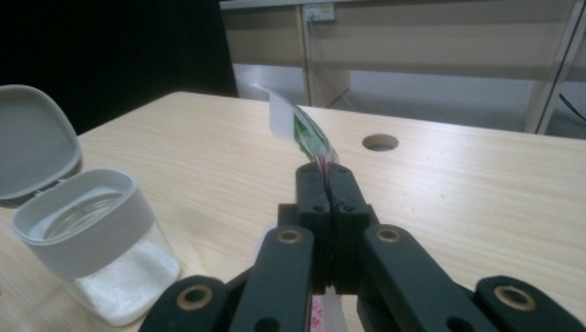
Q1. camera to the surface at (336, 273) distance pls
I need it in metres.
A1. 0.079

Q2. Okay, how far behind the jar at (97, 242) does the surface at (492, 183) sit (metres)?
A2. 0.128

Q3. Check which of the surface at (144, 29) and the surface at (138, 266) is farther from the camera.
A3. surface at (144, 29)

